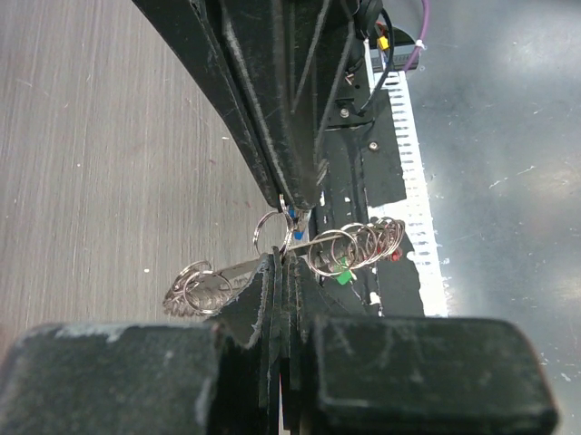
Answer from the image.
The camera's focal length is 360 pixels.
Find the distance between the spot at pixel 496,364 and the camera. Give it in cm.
Approx. 3 cm.
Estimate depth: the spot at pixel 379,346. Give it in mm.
Approx. 33 mm.
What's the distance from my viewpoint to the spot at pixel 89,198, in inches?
Approx. 17 in.
